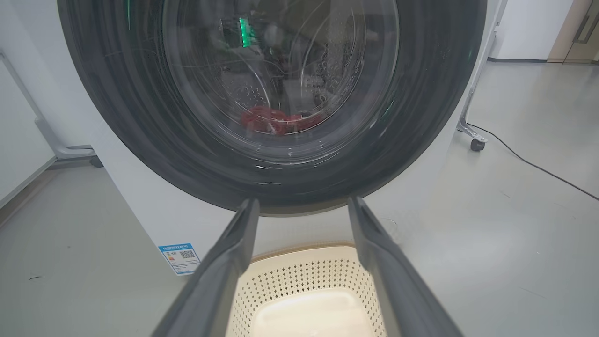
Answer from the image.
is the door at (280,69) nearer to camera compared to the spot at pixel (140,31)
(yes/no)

No

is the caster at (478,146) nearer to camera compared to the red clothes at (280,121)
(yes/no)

No

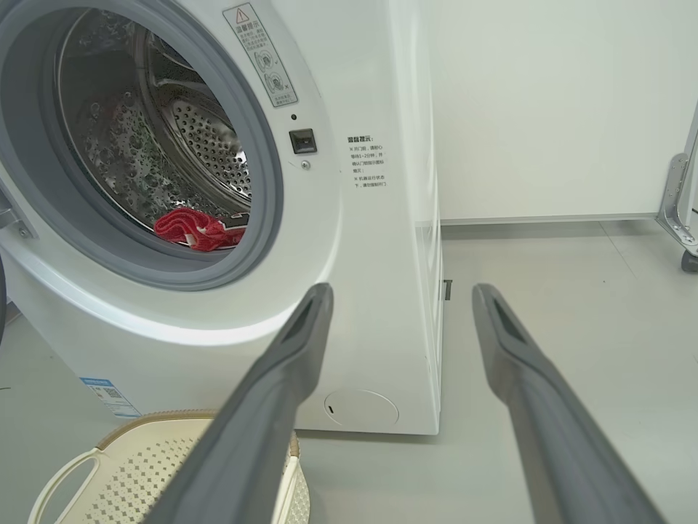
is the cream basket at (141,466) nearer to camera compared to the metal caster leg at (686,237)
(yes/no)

Yes

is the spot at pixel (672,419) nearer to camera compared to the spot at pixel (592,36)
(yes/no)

Yes

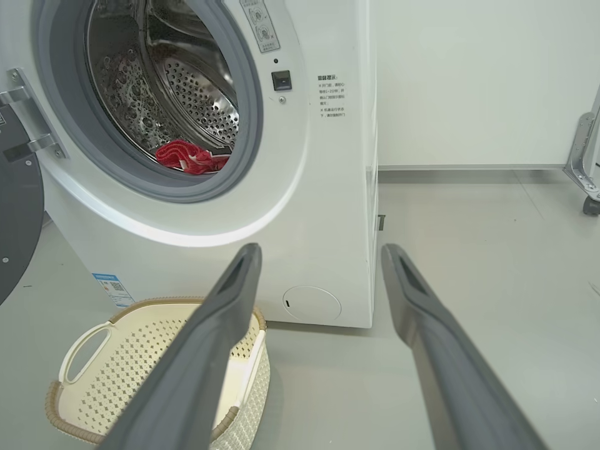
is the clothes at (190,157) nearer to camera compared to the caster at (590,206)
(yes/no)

Yes

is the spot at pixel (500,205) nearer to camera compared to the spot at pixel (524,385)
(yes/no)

No

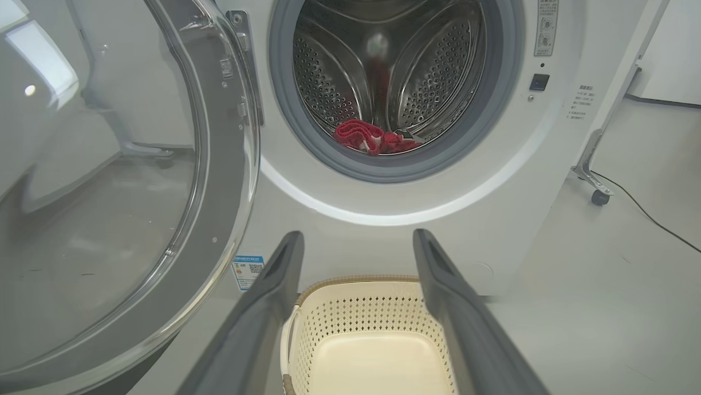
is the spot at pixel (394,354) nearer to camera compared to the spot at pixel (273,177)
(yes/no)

No

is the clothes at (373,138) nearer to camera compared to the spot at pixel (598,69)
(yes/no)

No

